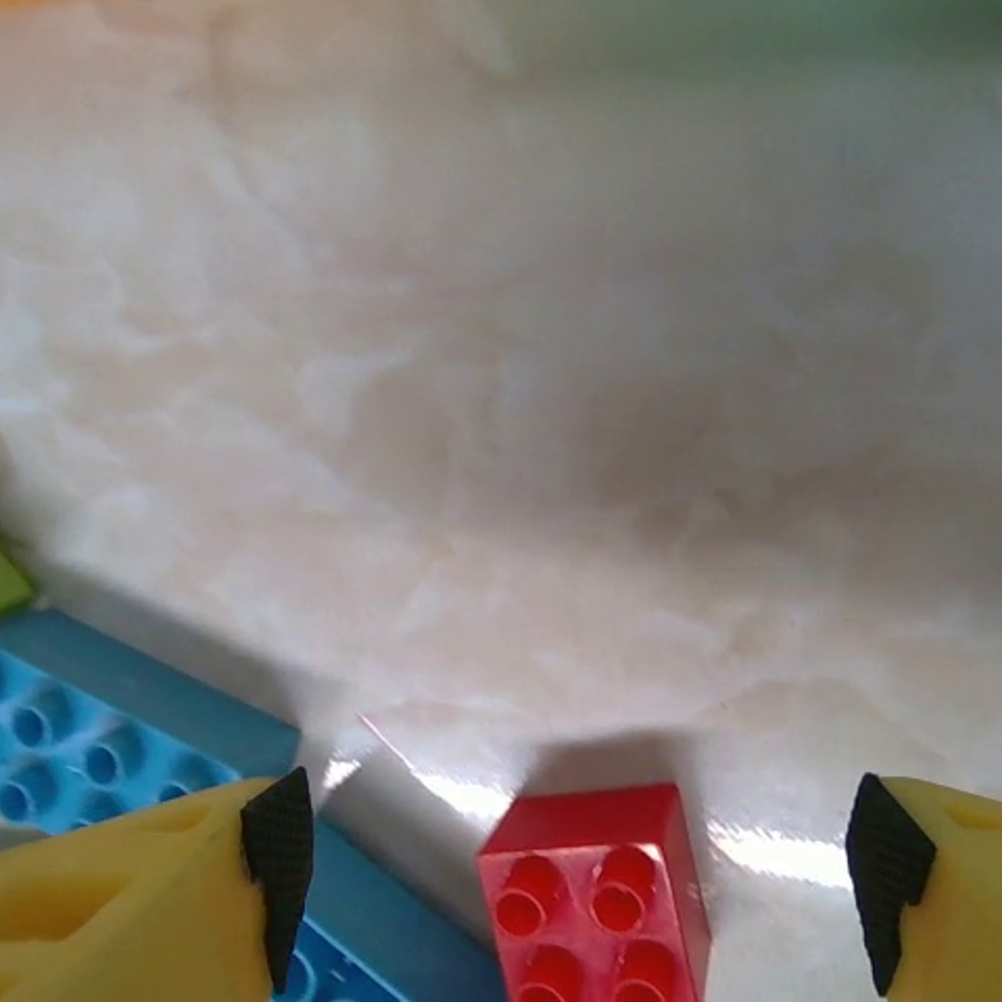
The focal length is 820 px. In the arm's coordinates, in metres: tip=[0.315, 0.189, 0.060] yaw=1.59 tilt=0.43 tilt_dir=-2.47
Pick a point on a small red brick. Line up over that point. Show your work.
Small red brick: pixel (604, 919)
Going straight down, the gripper lands at: (654, 683)
Gap right in the picture ≈ -0.004 m
Gap up in the picture ≈ -0.031 m
Picture right, in the arm's axes = (cos(yaw), sin(yaw)) = (cos(1.59), sin(1.59)) = (-0.019, 1.000)
Picture up, in the arm's axes = (-sin(yaw), cos(yaw)) = (-1.000, -0.019)
Move = gap right × picture right + gap up × picture up = -0.004 × (-0.019, 1.000) + (-0.031) × (-1.000, -0.019) = (0.031, -0.003) m
Target = tip + move = (0.315, 0.189) + (0.031, -0.003) = (0.346, 0.186) m
Length of the move = √(0.031² + (-0.003)²) = 0.031 m
Lined up to begin with (within 0.02 m)? 0.031 ≥ 0.02, so no
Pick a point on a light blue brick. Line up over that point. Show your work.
Light blue brick: pixel (92, 731)
Going straight down, the gripper lands at: (654, 683)
Gap right in the picture ≈ -0.099 m
Gap up in the picture ≈ -0.011 m
Picture right, in the arm's axes = (cos(yaw), sin(yaw)) = (cos(1.59), sin(1.59)) = (-0.019, 1.000)
Picture up, in the arm's axes = (-sin(yaw), cos(yaw)) = (-1.000, -0.019)
Move = gap right × picture right + gap up × picture up = -0.099 × (-0.019, 1.000) + (-0.011) × (-1.000, -0.019) = (0.013, -0.099) m
Target = tip + move = (0.315, 0.189) + (0.013, -0.099) = (0.328, 0.090) m
Length of the move = √(0.013² + (-0.099)²) = 0.100 m
Lined up to begin with (within 0.02 m)? 0.100 ≥ 0.02, so no
